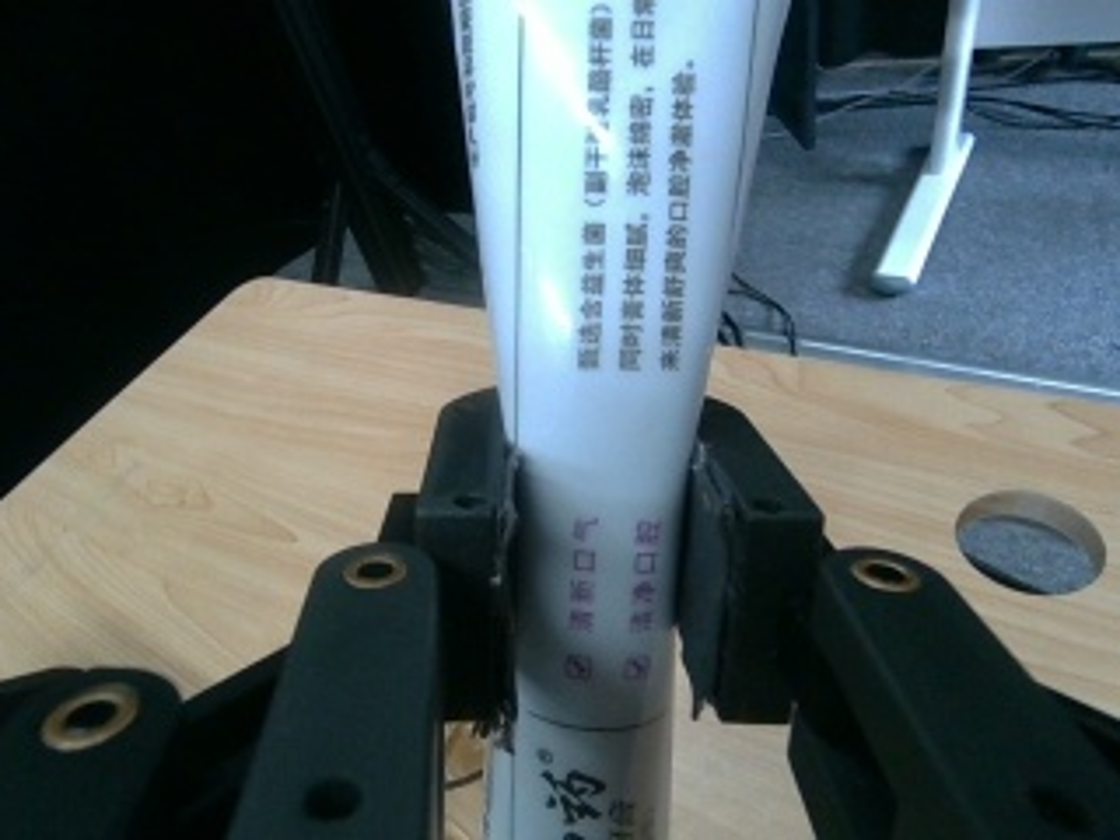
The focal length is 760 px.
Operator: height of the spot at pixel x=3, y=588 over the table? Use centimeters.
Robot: The spot at pixel x=3, y=588 is 0.0 centimetres above the table.
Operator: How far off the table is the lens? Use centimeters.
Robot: The lens's height over the table is 28.9 centimetres.
